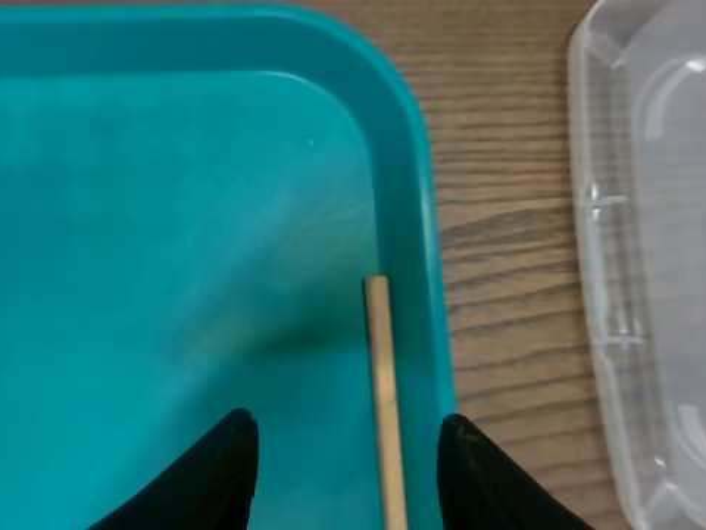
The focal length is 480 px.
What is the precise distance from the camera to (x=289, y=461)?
150 mm

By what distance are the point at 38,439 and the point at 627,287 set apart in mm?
196

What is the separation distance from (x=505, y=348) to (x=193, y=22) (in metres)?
0.14

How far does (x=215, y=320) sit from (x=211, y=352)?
1.0cm

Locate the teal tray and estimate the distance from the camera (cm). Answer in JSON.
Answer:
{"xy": [99, 221], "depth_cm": 15.2}

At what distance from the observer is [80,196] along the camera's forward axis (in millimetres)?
152

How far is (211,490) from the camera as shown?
0.218ft

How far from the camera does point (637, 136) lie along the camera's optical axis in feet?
0.55

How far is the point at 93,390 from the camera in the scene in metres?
0.15

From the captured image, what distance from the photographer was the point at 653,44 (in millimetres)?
166

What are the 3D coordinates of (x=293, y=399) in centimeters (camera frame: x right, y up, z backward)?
(-1.9, -4.3, -15.2)

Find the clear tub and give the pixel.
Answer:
(615, 295)

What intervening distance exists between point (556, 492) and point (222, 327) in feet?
0.40

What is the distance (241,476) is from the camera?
8.5 cm

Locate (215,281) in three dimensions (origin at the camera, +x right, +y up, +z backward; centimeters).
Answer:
(-4.4, -0.5, -15.3)

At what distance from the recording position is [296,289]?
15.5 centimetres
